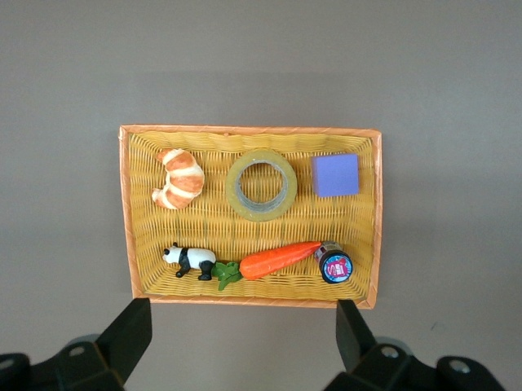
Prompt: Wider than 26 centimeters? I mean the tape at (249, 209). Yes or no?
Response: no

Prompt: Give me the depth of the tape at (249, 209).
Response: approx. 49.4 centimeters

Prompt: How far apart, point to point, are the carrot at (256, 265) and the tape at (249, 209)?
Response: approx. 9.6 centimeters

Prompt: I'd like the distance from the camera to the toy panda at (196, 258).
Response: approx. 53.2 centimeters

